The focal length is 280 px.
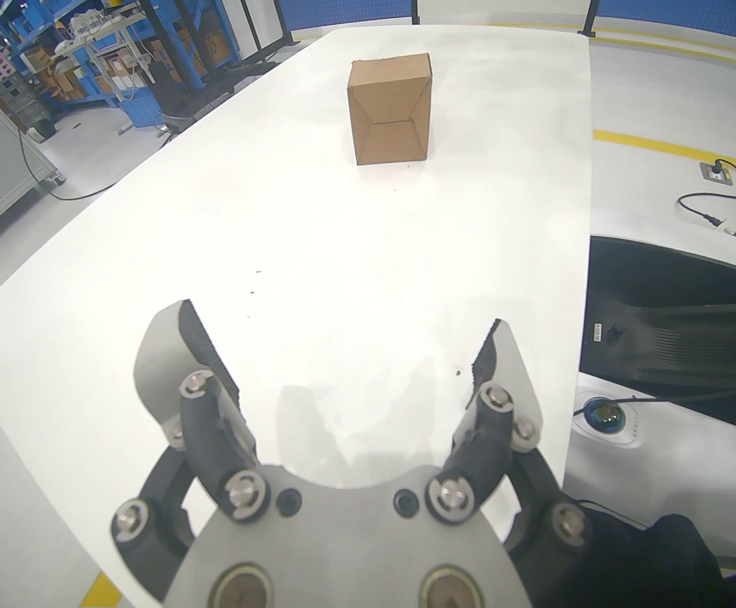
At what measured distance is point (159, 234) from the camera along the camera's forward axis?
0.30 meters

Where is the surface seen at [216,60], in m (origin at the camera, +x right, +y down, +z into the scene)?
(-1.286, -2.365, 2.457)

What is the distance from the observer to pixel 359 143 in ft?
0.98

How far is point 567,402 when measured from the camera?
0.15 m

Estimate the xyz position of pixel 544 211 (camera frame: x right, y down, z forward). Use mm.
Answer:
(173, -88, 240)

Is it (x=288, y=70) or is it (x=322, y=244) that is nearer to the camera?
(x=322, y=244)

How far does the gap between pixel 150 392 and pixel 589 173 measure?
0.38 meters

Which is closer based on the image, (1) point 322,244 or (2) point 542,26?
(1) point 322,244

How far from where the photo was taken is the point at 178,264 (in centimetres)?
26.9

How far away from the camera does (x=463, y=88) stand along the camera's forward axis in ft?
1.31

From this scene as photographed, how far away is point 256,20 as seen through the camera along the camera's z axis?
8.865 ft

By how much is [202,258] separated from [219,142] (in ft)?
0.84

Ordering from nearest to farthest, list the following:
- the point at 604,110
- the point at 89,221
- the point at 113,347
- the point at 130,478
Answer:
the point at 130,478 → the point at 113,347 → the point at 89,221 → the point at 604,110

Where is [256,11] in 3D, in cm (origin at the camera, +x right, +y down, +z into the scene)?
(-100.8, -313.7, 266.2)

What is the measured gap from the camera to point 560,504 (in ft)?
0.20

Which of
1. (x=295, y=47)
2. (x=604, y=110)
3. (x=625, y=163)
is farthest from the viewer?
(x=295, y=47)

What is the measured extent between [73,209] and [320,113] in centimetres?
243.0

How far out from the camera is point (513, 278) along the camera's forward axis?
0.673 ft

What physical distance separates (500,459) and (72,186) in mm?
3247

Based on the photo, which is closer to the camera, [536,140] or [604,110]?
[536,140]

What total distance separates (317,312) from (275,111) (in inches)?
16.24

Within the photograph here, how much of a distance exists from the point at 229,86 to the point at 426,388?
9.865 feet

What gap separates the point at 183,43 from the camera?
212.4 cm
